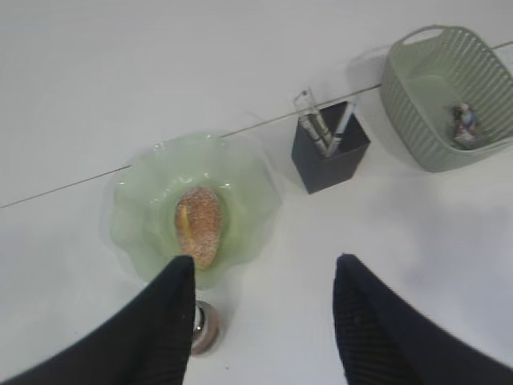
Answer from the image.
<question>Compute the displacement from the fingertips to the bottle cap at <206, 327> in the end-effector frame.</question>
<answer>left by 5.4 cm; down by 20.5 cm; forward by 21.2 cm</answer>
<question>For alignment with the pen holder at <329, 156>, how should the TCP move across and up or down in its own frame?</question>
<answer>right by 9.5 cm; down by 9.5 cm</answer>
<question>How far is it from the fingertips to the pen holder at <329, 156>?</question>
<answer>roughly 44.4 cm</answer>
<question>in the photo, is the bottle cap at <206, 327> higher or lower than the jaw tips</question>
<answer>lower</answer>
